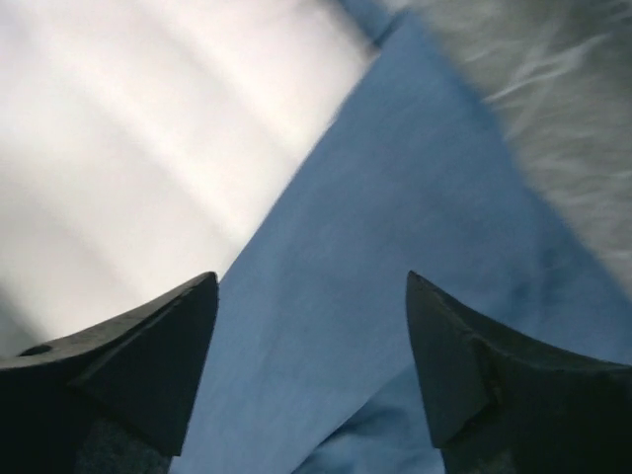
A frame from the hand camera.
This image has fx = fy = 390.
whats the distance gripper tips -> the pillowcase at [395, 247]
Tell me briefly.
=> From the fingertips, the distance to the pillowcase at [395, 247] comes to 125 millimeters.
